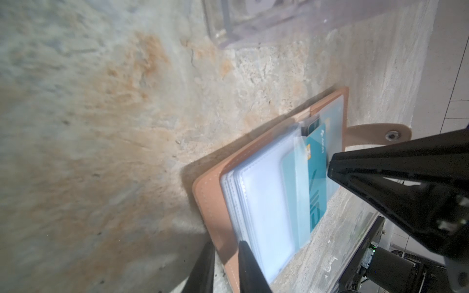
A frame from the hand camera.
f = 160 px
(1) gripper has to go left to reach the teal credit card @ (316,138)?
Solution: Nope
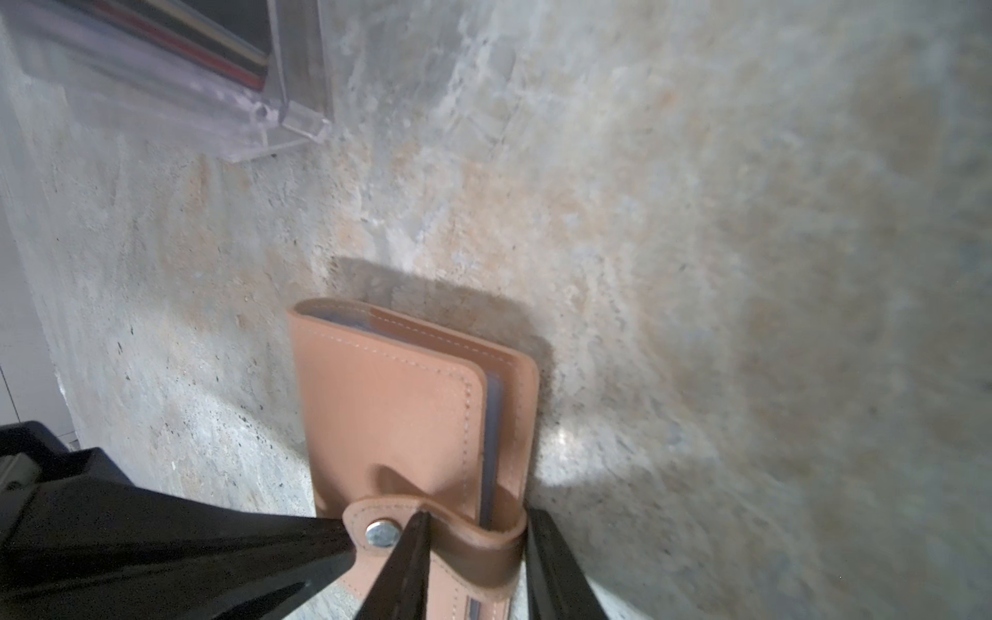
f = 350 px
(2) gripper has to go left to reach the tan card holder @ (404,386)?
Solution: Yep
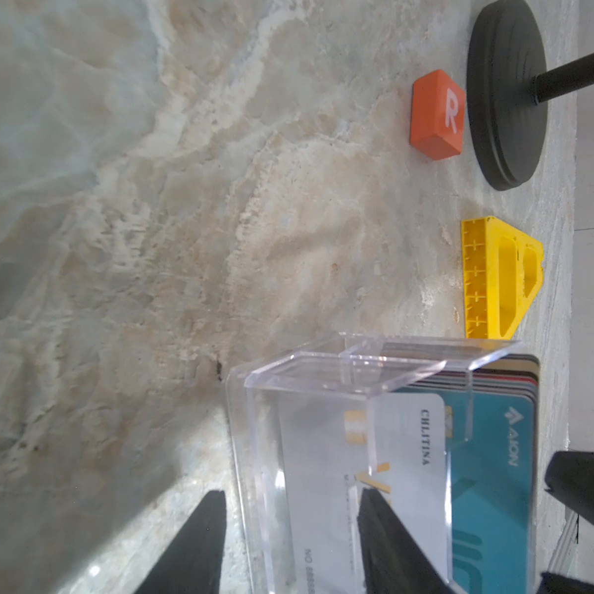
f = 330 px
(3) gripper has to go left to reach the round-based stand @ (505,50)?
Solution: Nope
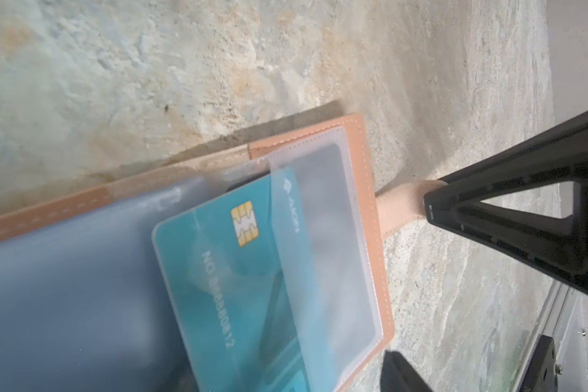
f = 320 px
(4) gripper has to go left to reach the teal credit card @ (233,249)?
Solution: Yep
